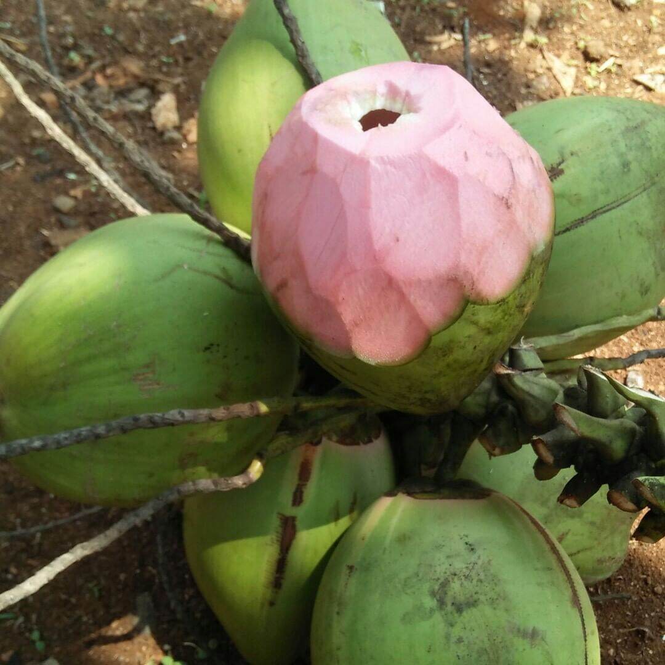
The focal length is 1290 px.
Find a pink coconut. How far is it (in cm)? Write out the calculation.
Location: (396, 217)
Endpoints: (302, 339), (486, 102)
Size in the image = √((486 − 302)² + (339 − 102)²) = 300 px
Real size ≈ 14.1 cm
Depth = focal length × real size ÷ size in the image = 1290 × 14.1 ÷ 300 = 60.6 cm
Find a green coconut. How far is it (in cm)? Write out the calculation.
Location: (564, 523)
Endpoints: (471, 448), (625, 557)
Size in the image = √((625 − 471)² + (557 − 448)²) = 189 px
Real size ≈ 11.9 cm
Depth = focal length × real size ÷ size in the image = 1290 × 11.9 ÷ 189 = 81.2 cm
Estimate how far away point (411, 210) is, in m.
0.59
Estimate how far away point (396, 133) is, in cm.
59.7
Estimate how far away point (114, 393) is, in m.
0.68
